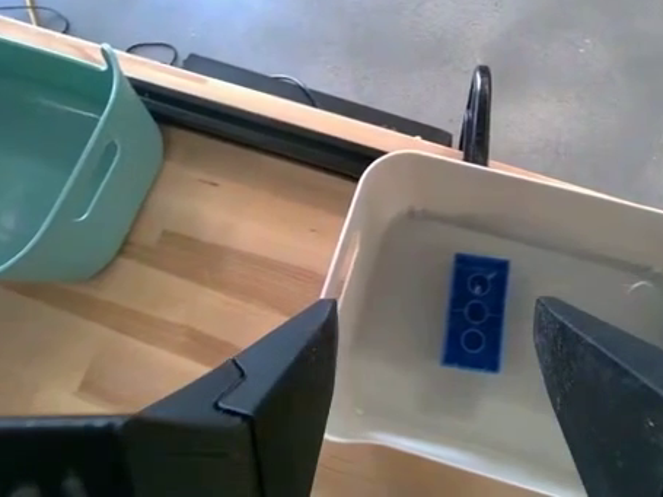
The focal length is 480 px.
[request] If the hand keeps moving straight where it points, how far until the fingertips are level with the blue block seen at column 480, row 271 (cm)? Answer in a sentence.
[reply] Ignoring sideways offset, the blue block is ahead of the fingertips along the gripper's pointing direction by 16.1 cm.
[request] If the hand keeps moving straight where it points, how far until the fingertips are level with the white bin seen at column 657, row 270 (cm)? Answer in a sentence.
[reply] Ignoring sideways offset, the white bin is ahead of the fingertips along the gripper's pointing direction by 15.9 cm.
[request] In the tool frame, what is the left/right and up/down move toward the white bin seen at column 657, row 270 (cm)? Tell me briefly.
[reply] Go 14.4 cm to the right and 6.1 cm down.
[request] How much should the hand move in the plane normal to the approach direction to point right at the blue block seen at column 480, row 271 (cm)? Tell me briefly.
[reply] You'd move 3.9 cm to the right and 6.3 cm down.
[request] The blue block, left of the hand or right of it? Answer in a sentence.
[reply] To grasp the blue block, the jaws have to slide right.
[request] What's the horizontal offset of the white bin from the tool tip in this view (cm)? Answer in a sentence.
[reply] Laterally, the white bin lies away from the gripper tips by 14.4 cm to the right.
